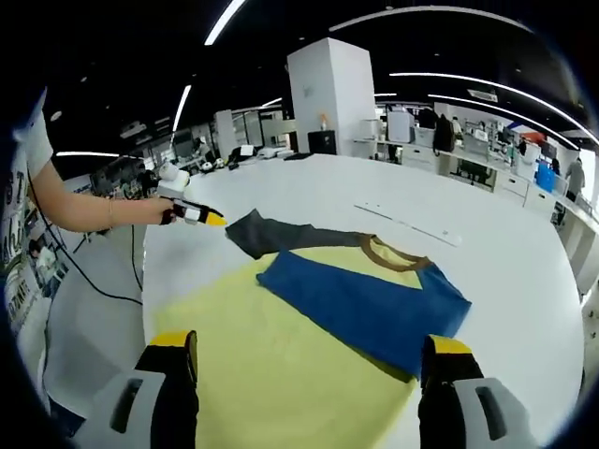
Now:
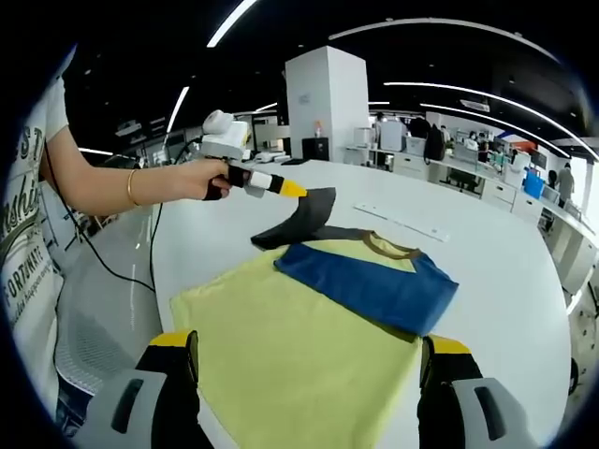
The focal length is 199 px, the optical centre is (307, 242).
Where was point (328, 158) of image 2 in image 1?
[335, 151]
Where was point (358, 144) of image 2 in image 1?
[366, 136]
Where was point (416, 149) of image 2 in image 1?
[425, 140]
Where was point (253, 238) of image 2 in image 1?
[240, 244]
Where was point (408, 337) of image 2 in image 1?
[404, 376]
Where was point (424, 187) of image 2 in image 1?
[433, 181]
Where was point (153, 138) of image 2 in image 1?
[160, 138]
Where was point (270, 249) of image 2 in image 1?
[257, 258]
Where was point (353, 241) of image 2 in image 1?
[350, 248]
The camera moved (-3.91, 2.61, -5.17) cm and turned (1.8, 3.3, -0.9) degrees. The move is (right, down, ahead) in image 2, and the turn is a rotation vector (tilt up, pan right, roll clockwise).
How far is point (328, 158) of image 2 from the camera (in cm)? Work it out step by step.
In image 1: (335, 151)
Lens distortion: too large to triangulate
Depth ≈ 269.8 cm
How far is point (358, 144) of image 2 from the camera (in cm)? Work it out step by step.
In image 1: (366, 136)
Lens distortion: too large to triangulate
Depth ≈ 242.6 cm
